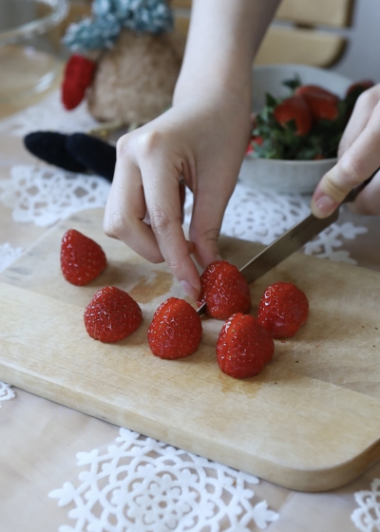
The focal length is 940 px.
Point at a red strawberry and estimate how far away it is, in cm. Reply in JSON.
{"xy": [243, 347], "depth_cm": 50.3}
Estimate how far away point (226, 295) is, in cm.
54.5
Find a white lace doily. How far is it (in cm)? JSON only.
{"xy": [277, 220], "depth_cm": 65.5}
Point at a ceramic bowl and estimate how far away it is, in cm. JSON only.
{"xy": [279, 167], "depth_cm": 64.4}
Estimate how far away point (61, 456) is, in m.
0.488
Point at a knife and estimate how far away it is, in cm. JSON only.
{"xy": [290, 242], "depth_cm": 58.6}
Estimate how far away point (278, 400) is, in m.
0.496
